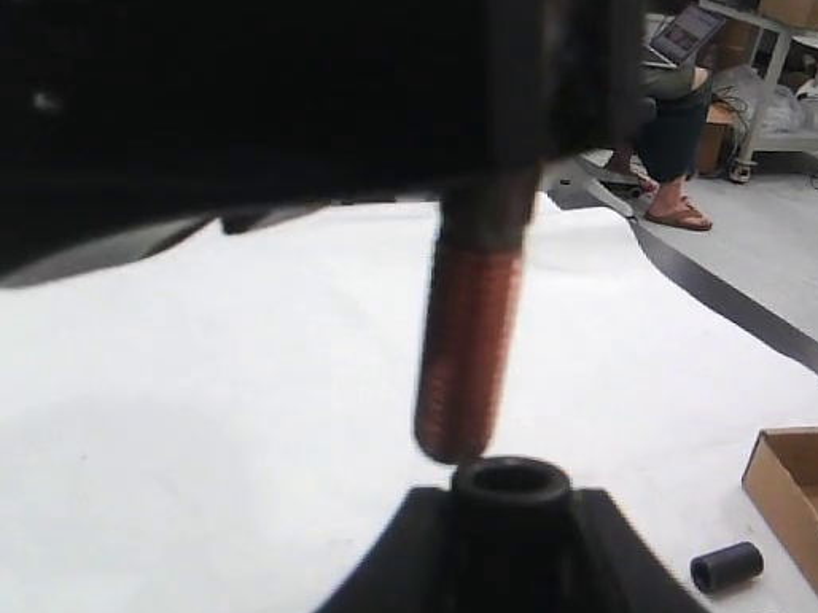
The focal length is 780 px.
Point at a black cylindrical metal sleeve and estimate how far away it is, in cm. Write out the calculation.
Position in the image: (511, 500)
Endpoints: (452, 588), (565, 591)
Size in the image = √((565 - 452)² + (591 - 588)²) = 113 px
Physical size ≈ 1.6 cm
Depth = focal length × physical size / size in the image = 780 × 1.6 / 113 = 11.0 cm
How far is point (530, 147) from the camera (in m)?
0.067
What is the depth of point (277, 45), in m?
0.064
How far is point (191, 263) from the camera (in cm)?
59.2
